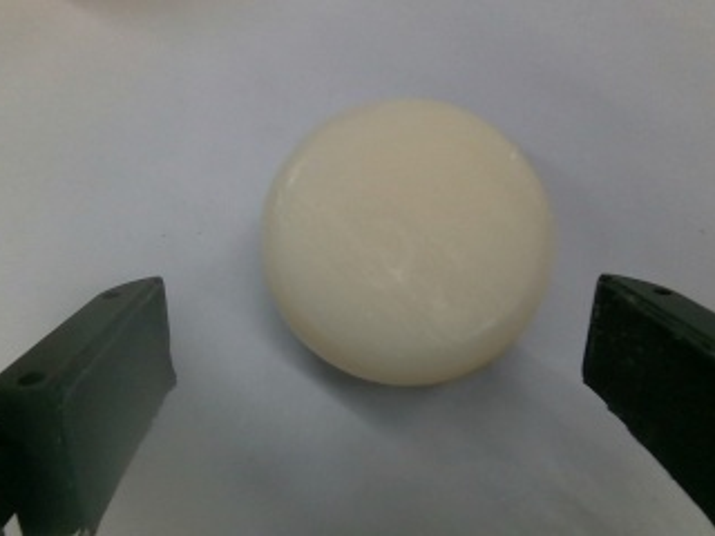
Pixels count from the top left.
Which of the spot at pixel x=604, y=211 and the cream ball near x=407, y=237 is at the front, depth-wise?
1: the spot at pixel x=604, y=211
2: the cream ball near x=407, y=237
2: the cream ball near x=407, y=237
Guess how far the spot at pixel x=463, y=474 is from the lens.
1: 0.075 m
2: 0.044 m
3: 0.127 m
3: 0.127 m
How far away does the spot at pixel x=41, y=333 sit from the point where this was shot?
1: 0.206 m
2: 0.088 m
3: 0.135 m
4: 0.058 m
3: 0.135 m
